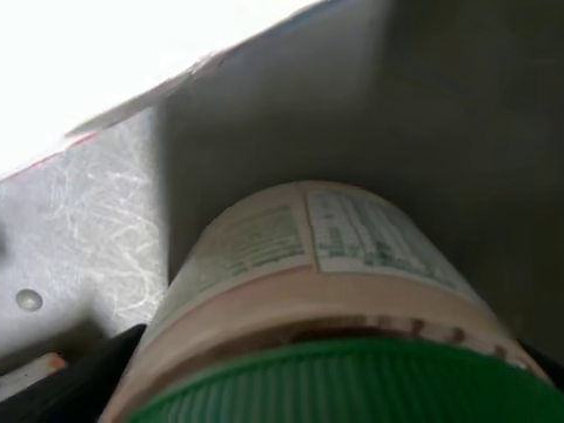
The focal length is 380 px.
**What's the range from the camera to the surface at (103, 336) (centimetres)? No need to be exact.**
The surface at (103, 336) sits 11 cm from the camera.

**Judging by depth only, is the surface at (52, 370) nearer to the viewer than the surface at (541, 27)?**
No

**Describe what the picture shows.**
A close-up shows a tan container with printed labels and a ribbed green lid, with a scuffed grey metal surface to the left, a bright white object at the upper left and a dark area behind.

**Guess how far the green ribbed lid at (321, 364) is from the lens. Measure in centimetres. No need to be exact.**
The range from the camera to the green ribbed lid at (321, 364) is 5 cm.

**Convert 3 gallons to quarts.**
3 gallons is 12 quarts.

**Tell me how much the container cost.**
I can't tell its price from the photo.

